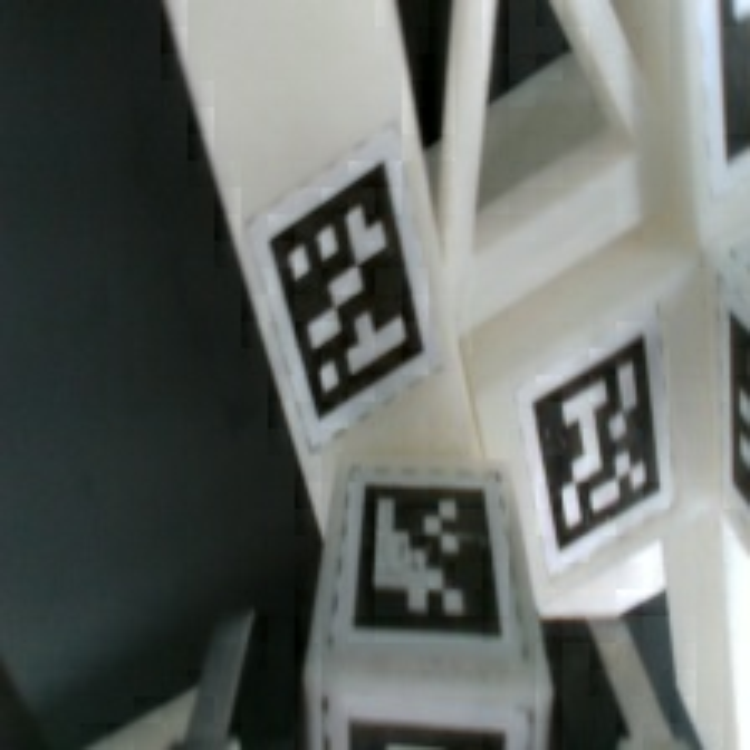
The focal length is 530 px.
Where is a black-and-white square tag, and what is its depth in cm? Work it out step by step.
Position in the image: (343, 262)
Edges: (271, 308), (424, 272)
Apparent size = sqrt((424 - 271)^2 + (308 - 272)^2) = 157 px
Real size: about 2.5 cm
Depth = focal length * real size / apparent size = 530 * 2.5 / 157 = 8.4 cm
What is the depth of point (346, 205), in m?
0.082
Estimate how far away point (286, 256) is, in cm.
8.4
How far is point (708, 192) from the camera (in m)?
0.084
